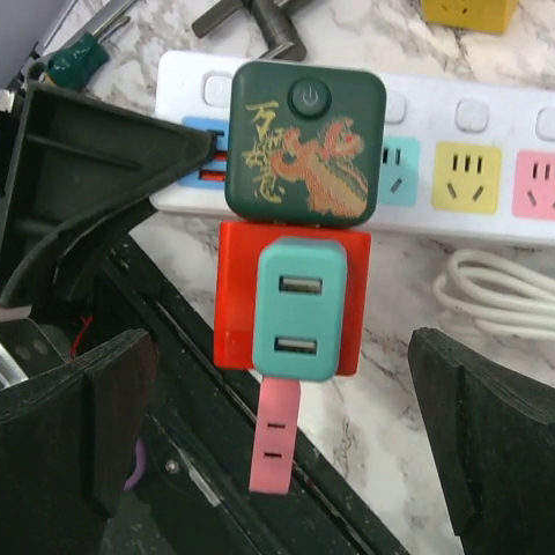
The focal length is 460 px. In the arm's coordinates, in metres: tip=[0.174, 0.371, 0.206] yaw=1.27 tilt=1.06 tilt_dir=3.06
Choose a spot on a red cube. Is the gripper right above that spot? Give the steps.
Red cube: at (235, 300)
Where the gripper would land: (281, 339)
Offset right in the image ≈ -0.026 m
Offset up in the image ≈ 0.016 m
Image right, in the arm's axes = (cos(yaw), sin(yaw)) = (cos(1.27), sin(1.27)) = (0.296, 0.955)
Image up, in the arm's axes = (-sin(yaw), cos(yaw)) = (-0.955, 0.296)
Move = offset right · image right + offset up · image up = -0.026 · (0.296, 0.955) + 0.016 · (-0.955, 0.296) = (-0.023, -0.020) m
Goal = tip + move = (0.174, 0.371) + (-0.023, -0.020) = (0.151, 0.351) m
Distance to move = √((-0.023)² + (-0.020)²) = 0.030 m
Lined up (within 0.02 m)? 0.030 ≥ 0.02, so no
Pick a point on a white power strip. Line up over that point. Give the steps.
White power strip: at (471, 174)
Where the gripper would land: (281, 339)
Offset right in the image ≈ 0.062 m
Offset up in the image ≈ 0.081 m
Image right, in the arm's axes = (cos(yaw), sin(yaw)) = (cos(1.27), sin(1.27)) = (0.296, 0.955)
Image up, in the arm's axes = (-sin(yaw), cos(yaw)) = (-0.955, 0.296)
Move = offset right · image right + offset up · image up = 0.062 · (0.296, 0.955) + 0.081 · (-0.955, 0.296) = (-0.059, 0.083) m
Goal = tip + move = (0.174, 0.371) + (-0.059, 0.083) = (0.115, 0.454) m
Distance to move = √((-0.059)² + 0.083²) = 0.102 m
Lined up to begin with (within 0.02 m)? 0.102 ≥ 0.02, so no
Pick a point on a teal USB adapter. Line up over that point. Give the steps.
Teal USB adapter: at (300, 306)
Where the gripper would land: (281, 339)
Offset right in the image ≈ 0.012 m
Offset up in the image ≈ 0.009 m
Image right, in the arm's axes = (cos(yaw), sin(yaw)) = (cos(1.27), sin(1.27)) = (0.296, 0.955)
Image up, in the arm's axes = (-sin(yaw), cos(yaw)) = (-0.955, 0.296)
Move = offset right · image right + offset up · image up = 0.012 · (0.296, 0.955) + 0.009 · (-0.955, 0.296) = (-0.005, 0.014) m
Goal = tip + move = (0.174, 0.371) + (-0.005, 0.014) = (0.169, 0.385) m
Distance to move = √((-0.005)² + 0.014²) = 0.015 m
Lined up to begin with (within 0.02 m)? 0.015 < 0.02, so yes
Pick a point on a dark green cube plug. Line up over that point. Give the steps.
Dark green cube plug: at (302, 145)
Where the gripper would land: (281, 339)
Offset right in the image ≈ 0.006 m
Offset up in the image ≈ 0.070 m
Image right, in the arm's axes = (cos(yaw), sin(yaw)) = (cos(1.27), sin(1.27)) = (0.296, 0.955)
Image up, in the arm's axes = (-sin(yaw), cos(yaw)) = (-0.955, 0.296)
Move = offset right · image right + offset up · image up = 0.006 · (0.296, 0.955) + 0.070 · (-0.955, 0.296) = (-0.065, 0.026) m
Goal = tip + move = (0.174, 0.371) + (-0.065, 0.026) = (0.109, 0.397) m
Distance to move = √((-0.065)² + 0.026²) = 0.070 m
Lined up to begin with (within 0.02 m)? 0.070 ≥ 0.02, so no
